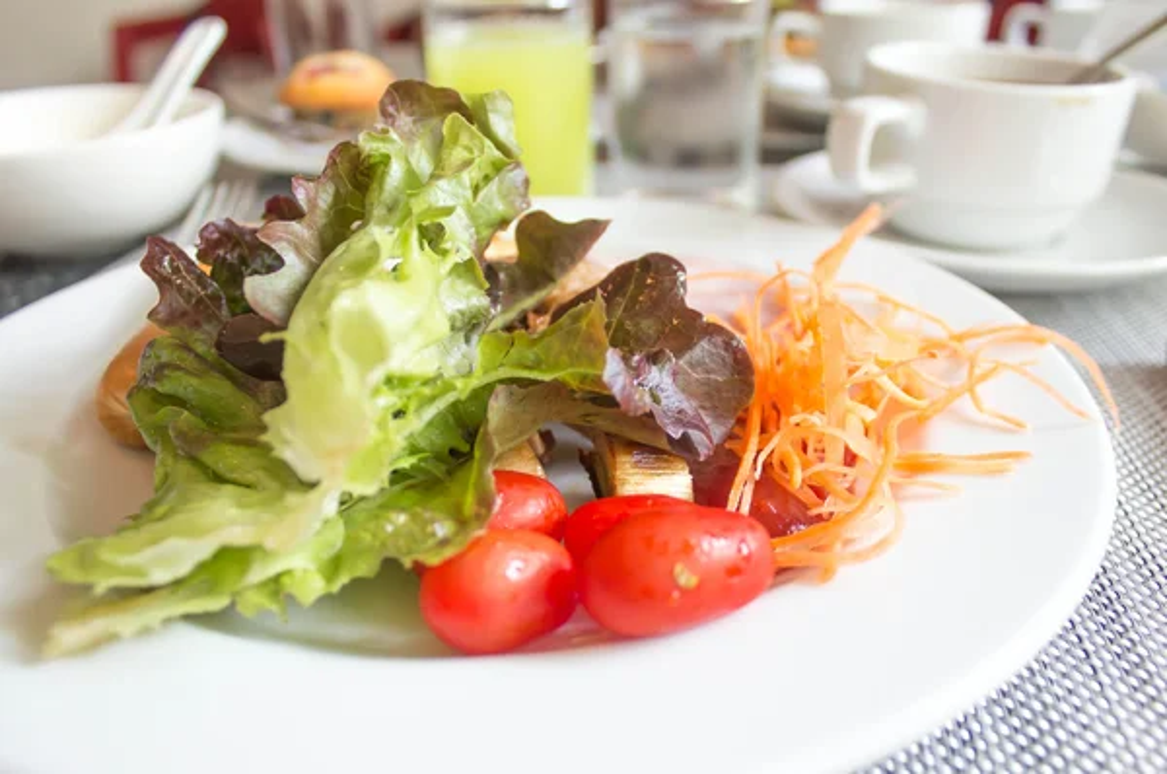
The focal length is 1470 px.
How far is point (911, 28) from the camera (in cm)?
57.8
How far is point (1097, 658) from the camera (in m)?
0.31
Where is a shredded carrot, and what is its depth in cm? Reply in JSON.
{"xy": [862, 401], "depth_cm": 35.5}
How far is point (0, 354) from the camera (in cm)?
37.0
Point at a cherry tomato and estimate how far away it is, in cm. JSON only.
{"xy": [673, 570], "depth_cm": 28.6}
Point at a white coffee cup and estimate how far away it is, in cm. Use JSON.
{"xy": [979, 140], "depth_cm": 44.3}
